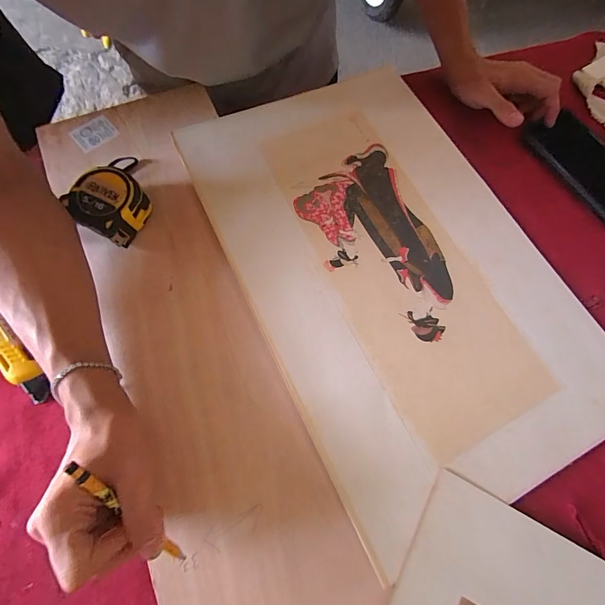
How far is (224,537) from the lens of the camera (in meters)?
0.28

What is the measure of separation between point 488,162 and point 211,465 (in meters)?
0.44

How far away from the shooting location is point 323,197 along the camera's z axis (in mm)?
387

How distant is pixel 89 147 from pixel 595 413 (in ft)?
1.97

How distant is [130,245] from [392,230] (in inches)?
10.86

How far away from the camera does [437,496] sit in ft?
0.92

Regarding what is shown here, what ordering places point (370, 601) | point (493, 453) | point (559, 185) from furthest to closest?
point (559, 185) > point (493, 453) > point (370, 601)

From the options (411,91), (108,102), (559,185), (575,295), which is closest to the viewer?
(575,295)

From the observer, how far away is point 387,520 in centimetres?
27.9

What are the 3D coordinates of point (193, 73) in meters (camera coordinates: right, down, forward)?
(-0.107, -0.229, 0.352)

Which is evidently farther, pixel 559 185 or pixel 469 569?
pixel 559 185

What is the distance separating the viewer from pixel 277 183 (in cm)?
38.9

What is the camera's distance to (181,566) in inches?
10.92

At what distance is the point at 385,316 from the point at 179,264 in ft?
0.71

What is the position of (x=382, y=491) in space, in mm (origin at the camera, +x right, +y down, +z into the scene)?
(69, 159, 286)

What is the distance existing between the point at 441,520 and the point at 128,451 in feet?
0.82

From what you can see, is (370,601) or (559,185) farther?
(559,185)

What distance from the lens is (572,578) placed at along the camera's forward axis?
0.856ft

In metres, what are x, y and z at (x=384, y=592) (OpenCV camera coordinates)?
(0.065, 0.224, 0.263)

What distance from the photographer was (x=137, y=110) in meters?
0.43

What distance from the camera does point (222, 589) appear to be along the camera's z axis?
0.890 ft

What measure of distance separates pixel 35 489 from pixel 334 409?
0.843ft

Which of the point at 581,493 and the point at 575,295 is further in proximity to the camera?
the point at 575,295
